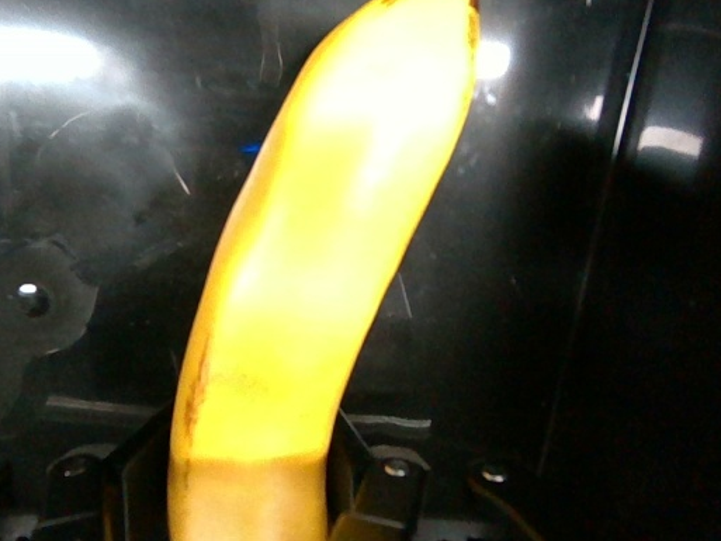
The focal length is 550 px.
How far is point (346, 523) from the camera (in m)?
0.09
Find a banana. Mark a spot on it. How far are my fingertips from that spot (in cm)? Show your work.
Where the fingertips would meet: at (252, 439), depth ≈ 16.4 cm
Banana: at (361, 139), depth ≈ 10.3 cm
Forward = object depth - fingertip depth = 10.3 - 16.4 = -6.1 cm
Right of the fingertips ≈ 2.5 cm
Down from the fingertips ≈ -8.0 cm
Straight-line distance = √(forward² + right² + down²) = √((-6.1)² + 2.5² + (-8.0)²) = 10.4 cm
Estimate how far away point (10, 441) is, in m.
0.16
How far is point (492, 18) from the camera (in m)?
0.14
